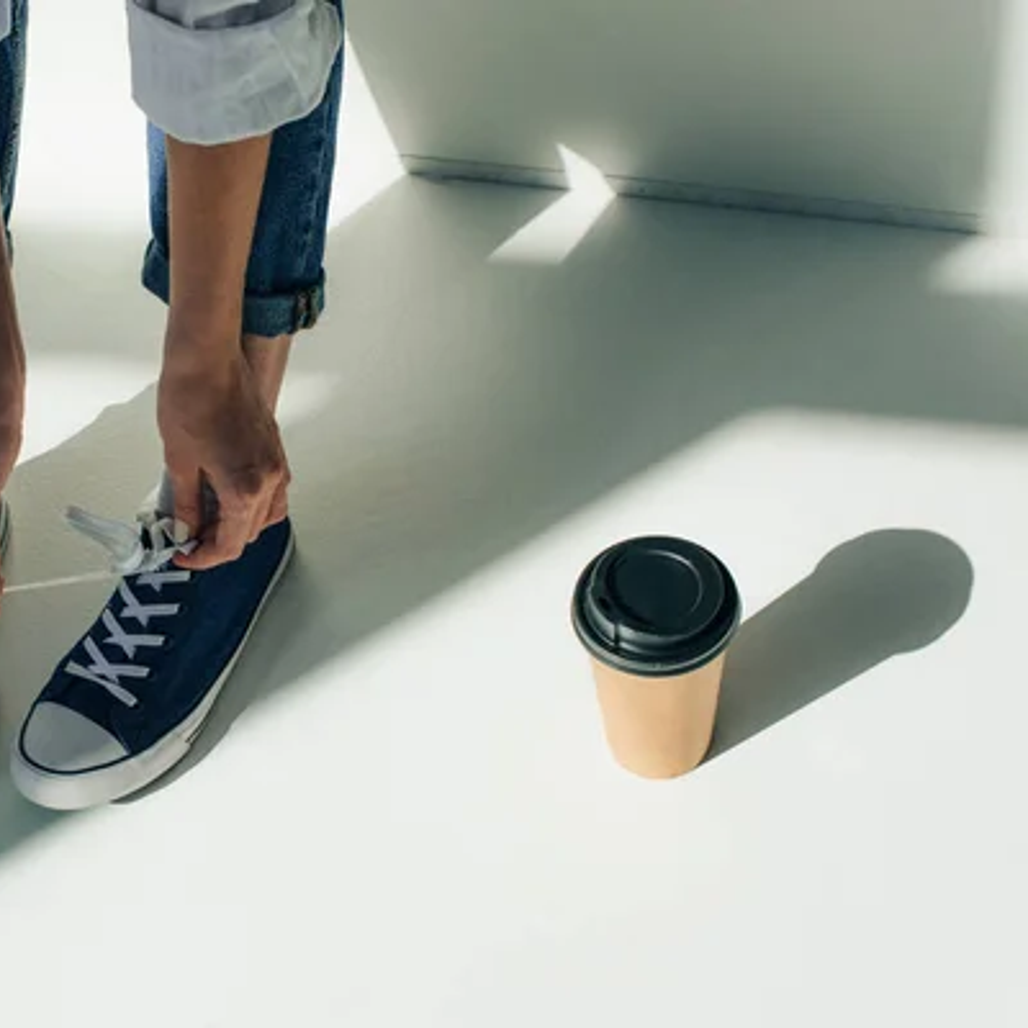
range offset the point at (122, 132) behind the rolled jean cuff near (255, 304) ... 0.47 m.
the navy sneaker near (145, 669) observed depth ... 1.64 m.
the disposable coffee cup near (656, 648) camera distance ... 1.49 m.
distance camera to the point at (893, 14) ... 1.78 m.
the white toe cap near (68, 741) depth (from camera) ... 1.61 m.
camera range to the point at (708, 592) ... 1.50 m.
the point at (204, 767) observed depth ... 1.63 m.
